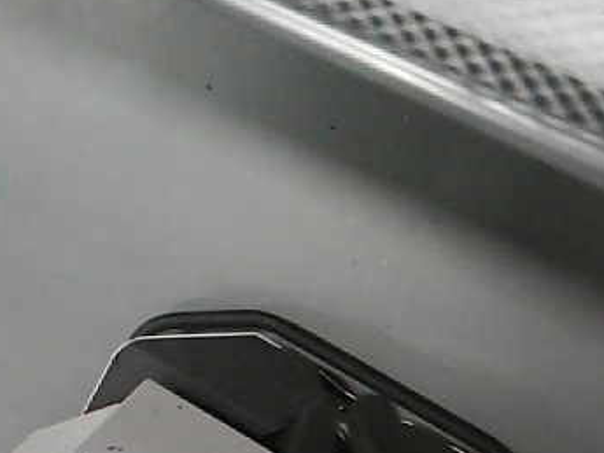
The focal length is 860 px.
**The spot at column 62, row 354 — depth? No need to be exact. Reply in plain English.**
1.10 metres from the camera.

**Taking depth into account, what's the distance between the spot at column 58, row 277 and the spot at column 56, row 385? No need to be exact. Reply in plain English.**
I'd say 0.14 metres.

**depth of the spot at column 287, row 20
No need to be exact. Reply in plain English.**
About 0.19 metres.

